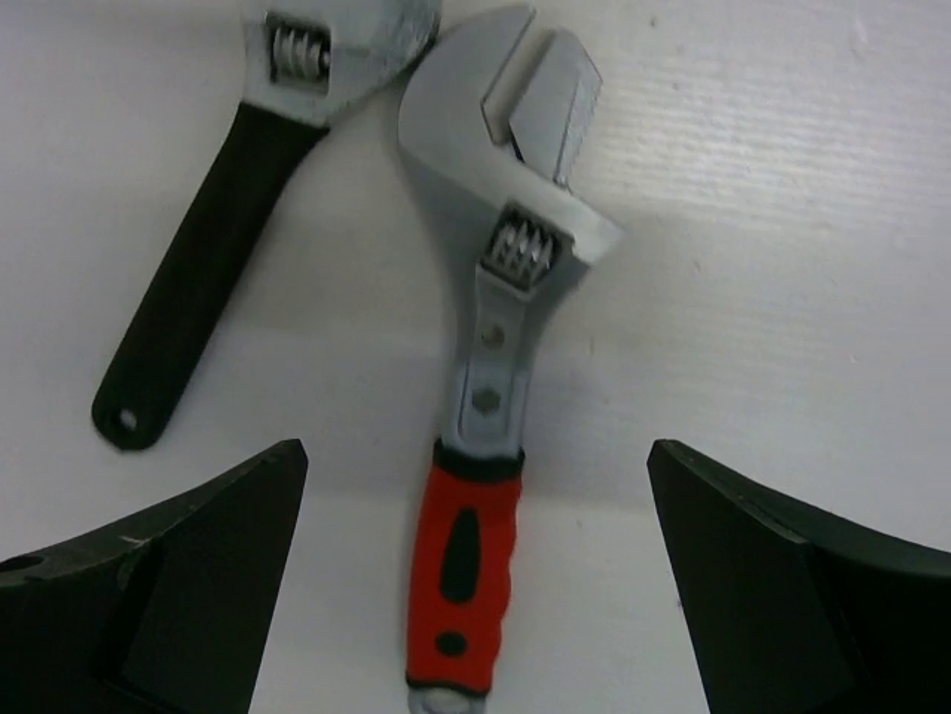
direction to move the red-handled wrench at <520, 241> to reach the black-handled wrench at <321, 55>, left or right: left
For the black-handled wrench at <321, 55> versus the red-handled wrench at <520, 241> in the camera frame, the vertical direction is up.
